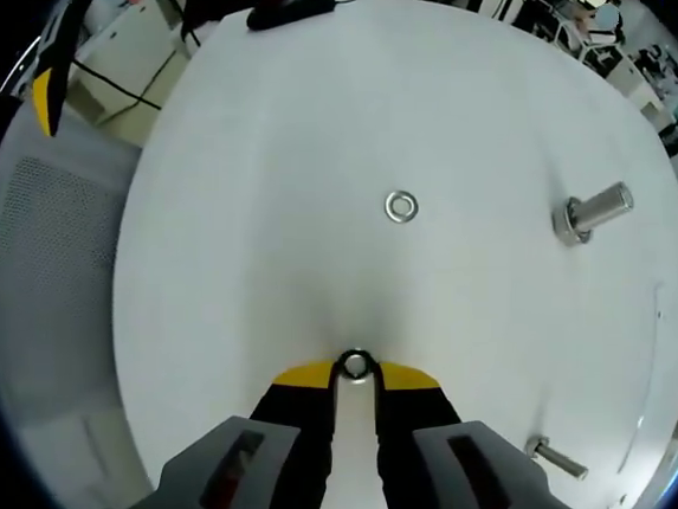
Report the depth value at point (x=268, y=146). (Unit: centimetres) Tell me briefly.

From the lens, point (x=268, y=146) is about 15.1 cm away.

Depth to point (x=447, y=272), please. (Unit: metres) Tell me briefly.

Point (x=447, y=272) appears at a camera distance of 0.129 m.

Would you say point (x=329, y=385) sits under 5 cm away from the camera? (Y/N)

N.

